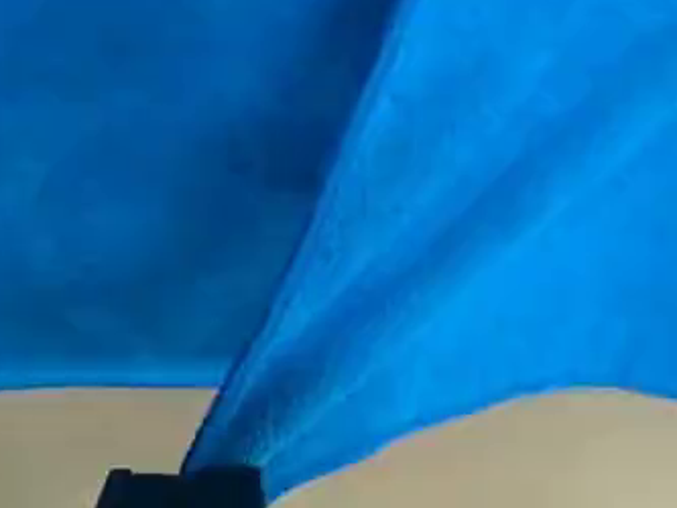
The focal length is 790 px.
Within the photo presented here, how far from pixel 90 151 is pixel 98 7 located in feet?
0.15

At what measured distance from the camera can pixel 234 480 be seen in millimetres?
134

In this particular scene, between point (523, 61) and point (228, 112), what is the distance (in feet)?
0.30

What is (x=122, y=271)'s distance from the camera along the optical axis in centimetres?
26.8

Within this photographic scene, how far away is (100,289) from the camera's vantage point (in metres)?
0.27

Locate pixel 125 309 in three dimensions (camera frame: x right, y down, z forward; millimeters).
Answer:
(-77, 20, 276)

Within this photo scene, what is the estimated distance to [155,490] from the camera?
13.0 cm

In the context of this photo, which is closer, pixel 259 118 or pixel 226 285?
pixel 259 118

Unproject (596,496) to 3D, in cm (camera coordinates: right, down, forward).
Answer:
(12.1, 11.5, 38.9)

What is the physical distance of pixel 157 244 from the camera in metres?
0.27

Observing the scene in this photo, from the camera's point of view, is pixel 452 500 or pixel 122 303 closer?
pixel 122 303

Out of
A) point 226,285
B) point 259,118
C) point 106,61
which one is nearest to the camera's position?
point 106,61

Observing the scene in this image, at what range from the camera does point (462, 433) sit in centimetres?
34.8

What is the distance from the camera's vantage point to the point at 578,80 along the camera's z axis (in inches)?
9.93

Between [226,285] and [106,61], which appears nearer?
[106,61]

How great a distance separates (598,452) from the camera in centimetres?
37.4

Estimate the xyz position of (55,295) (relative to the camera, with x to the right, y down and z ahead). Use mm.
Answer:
(-99, 15, 265)

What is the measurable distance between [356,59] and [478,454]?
7.52 inches

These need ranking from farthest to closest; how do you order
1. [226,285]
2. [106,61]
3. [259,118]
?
[226,285]
[259,118]
[106,61]

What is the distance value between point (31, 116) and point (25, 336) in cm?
8.2

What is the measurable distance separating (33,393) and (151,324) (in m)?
0.05

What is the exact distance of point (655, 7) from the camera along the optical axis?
0.26 metres

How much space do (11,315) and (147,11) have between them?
116mm
